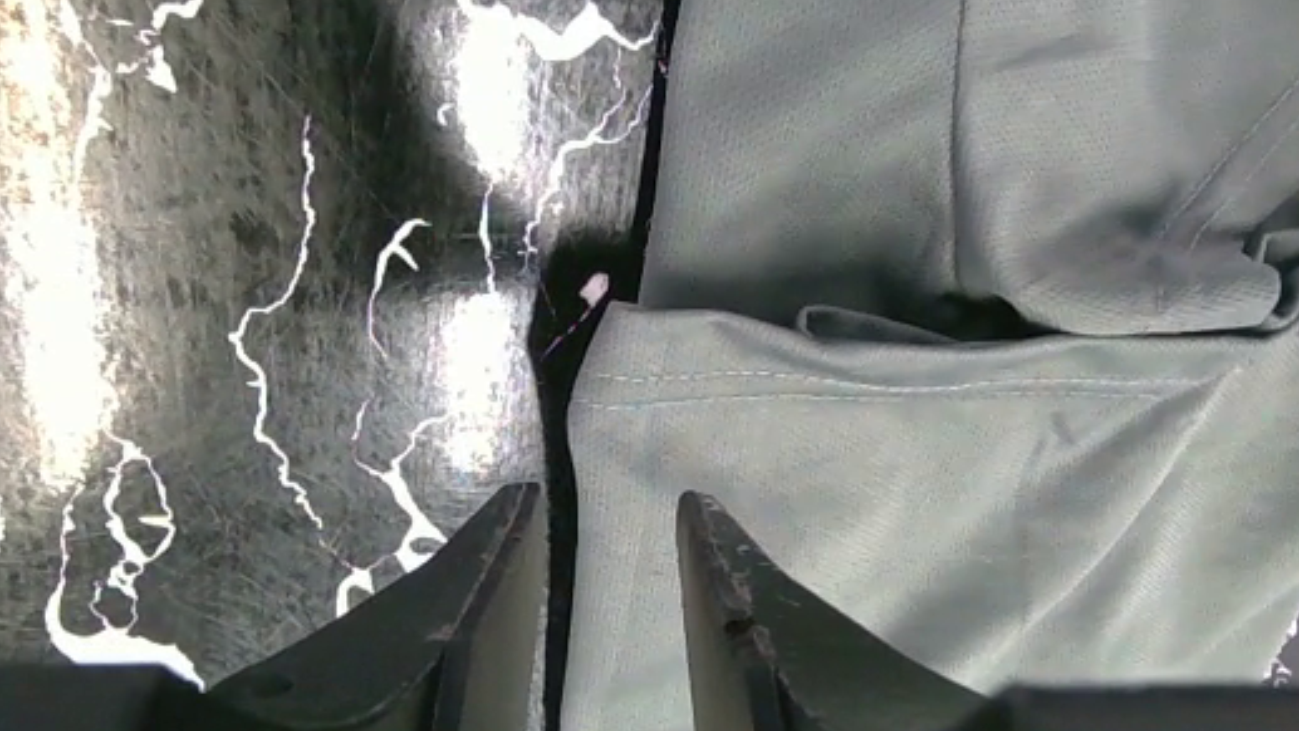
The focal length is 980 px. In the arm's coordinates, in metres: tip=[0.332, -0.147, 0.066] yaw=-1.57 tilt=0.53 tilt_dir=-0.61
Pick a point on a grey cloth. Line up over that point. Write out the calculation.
Grey cloth: pixel (1061, 48)
Going straight down, the gripper lands at: (524, 373)
Gap right in the image: about 0.103 m
Gap up in the image: about 0.062 m
Image right, in the arm's axes = (cos(yaw), sin(yaw)) = (cos(-1.57), sin(-1.57)) = (0.001, -1.000)
Image up, in the arm's axes = (-sin(yaw), cos(yaw)) = (1.000, 0.001)
Move = gap right * image right + gap up * image up = 0.103 * (0.001, -1.000) + 0.062 * (1.000, 0.001) = (0.062, -0.103) m
New position = tip + move = (0.332, -0.147) + (0.062, -0.103) = (0.394, -0.250) m
Distance to move = sqrt(0.062^2 + (-0.103)^2) = 0.120 m
Lined up to begin with (within 0.02 m)? 0.120 >= 0.02, so no
